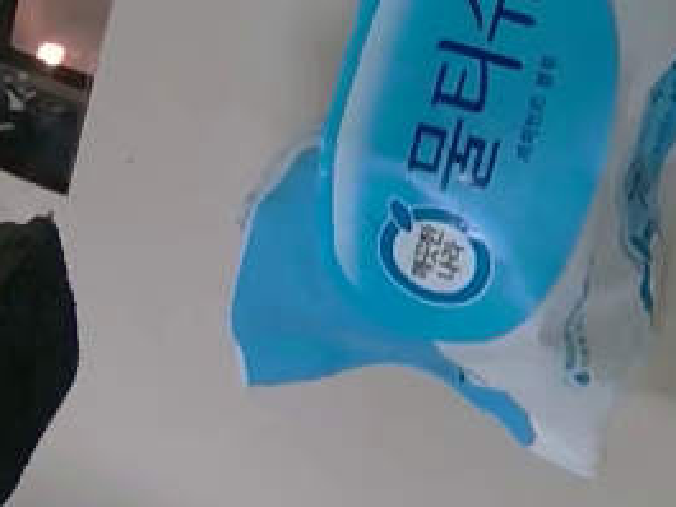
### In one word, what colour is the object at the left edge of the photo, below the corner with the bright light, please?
Black

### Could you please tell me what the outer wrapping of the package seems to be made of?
Thin, flexible plastic film

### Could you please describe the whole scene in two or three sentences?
A soft package with Korean lettering and a large rounded lid lies on a plain, pale surface. A dark object intrudes at the left edge, and the upper left corner shows a dark area with a bright light.

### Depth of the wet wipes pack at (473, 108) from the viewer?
15.4 cm

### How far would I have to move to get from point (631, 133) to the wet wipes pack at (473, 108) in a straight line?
2.8 cm

